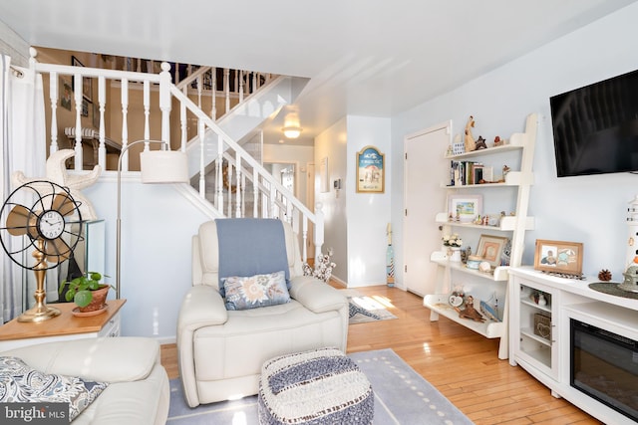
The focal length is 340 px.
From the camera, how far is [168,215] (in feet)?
9.39

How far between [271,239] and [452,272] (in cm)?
217

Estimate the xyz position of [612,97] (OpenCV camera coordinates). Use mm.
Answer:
(1721, -678, 2004)

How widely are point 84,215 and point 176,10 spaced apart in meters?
1.51

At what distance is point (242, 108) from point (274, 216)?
1442 millimetres

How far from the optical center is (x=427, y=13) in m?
2.19

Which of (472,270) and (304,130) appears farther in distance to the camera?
(304,130)

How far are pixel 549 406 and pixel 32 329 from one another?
2764 mm

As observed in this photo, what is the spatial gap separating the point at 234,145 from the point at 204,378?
1909mm

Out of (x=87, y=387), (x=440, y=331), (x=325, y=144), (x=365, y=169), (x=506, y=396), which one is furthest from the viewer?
(x=325, y=144)

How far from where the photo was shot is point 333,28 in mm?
2393

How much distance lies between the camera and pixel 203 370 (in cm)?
184

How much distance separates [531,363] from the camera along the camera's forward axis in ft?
7.54

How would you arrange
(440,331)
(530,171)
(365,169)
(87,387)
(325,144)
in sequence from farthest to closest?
(325,144)
(365,169)
(440,331)
(530,171)
(87,387)

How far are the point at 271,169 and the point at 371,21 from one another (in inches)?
216

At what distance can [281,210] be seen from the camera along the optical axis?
4199 millimetres

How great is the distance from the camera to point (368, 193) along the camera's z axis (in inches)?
190

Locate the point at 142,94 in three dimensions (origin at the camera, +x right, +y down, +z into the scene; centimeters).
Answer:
(-253, -170, 489)

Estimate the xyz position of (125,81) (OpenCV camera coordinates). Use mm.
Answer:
(-1592, -1081, 2807)

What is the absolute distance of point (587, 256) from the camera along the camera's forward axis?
2303mm

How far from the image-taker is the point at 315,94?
3.79 m

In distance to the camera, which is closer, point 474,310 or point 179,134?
point 474,310

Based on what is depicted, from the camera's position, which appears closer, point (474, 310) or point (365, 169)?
point (474, 310)
